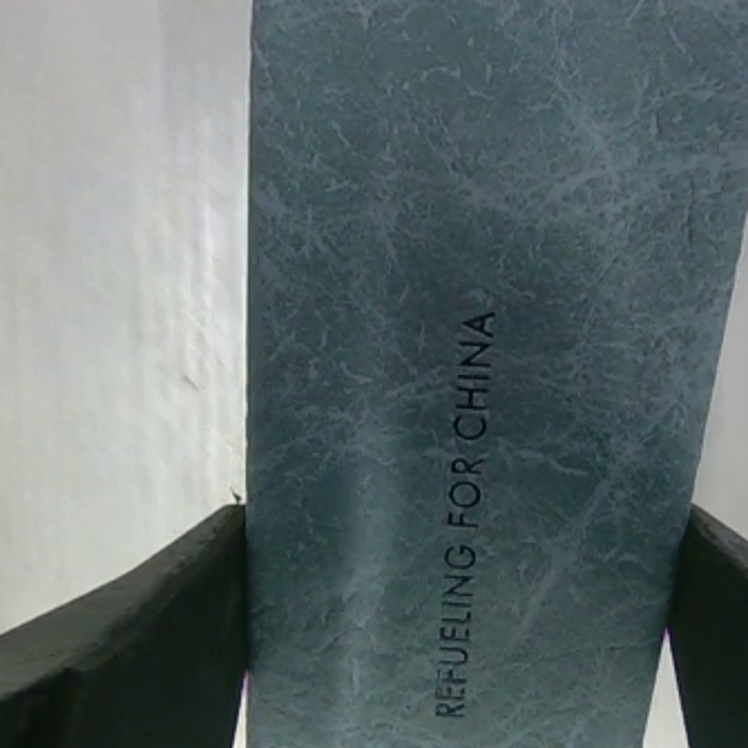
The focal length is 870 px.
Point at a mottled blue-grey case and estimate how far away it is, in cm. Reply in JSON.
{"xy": [505, 112], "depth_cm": 10.8}
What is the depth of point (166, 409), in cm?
15.9
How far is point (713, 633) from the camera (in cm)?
11.8
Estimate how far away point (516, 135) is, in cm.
10.9
